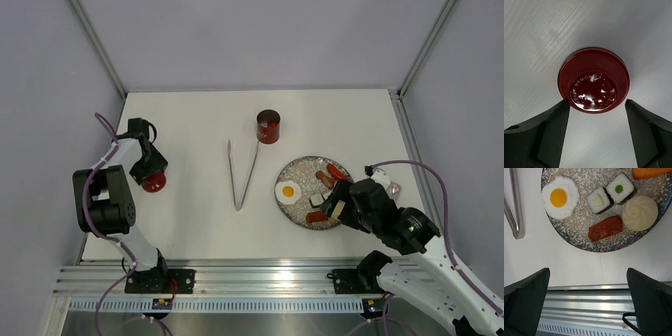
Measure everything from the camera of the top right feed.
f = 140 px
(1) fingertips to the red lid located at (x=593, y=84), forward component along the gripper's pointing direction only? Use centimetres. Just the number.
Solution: 1.0
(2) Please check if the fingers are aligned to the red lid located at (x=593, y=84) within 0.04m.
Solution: Yes.
